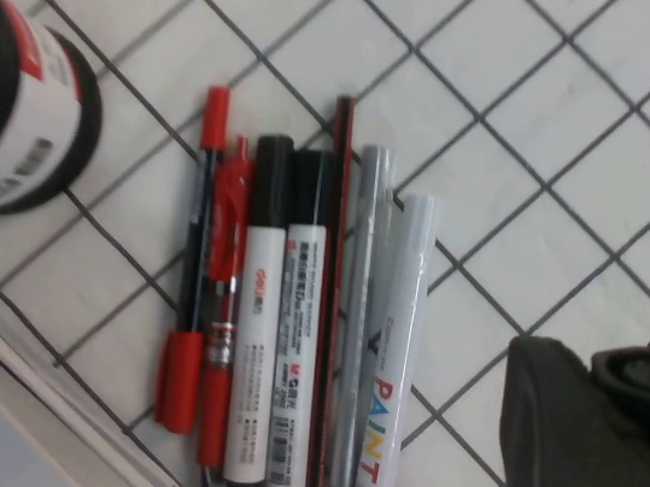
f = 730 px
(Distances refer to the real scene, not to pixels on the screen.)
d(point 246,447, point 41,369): 3.5 inches.
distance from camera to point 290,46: 11.8 inches.
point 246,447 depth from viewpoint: 10.8 inches.
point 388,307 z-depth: 11.1 inches.
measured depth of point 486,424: 11.4 inches.
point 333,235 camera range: 11.3 inches.
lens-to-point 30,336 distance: 11.7 inches.
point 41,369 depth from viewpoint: 11.5 inches.
